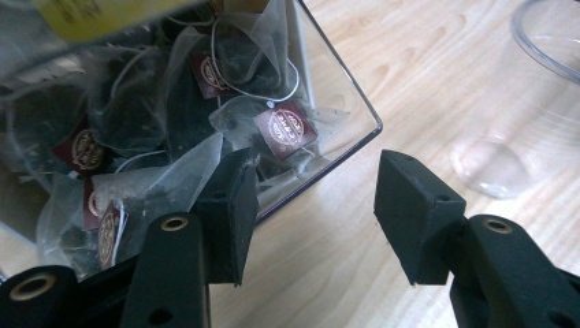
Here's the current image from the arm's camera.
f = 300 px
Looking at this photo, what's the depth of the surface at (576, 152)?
Approximately 0.135 m.
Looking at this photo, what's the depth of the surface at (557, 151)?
Approximately 0.137 m.
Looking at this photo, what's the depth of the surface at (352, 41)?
Approximately 0.274 m.
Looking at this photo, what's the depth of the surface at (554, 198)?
Approximately 0.179 m.
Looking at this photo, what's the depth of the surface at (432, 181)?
Approximately 0.083 m.
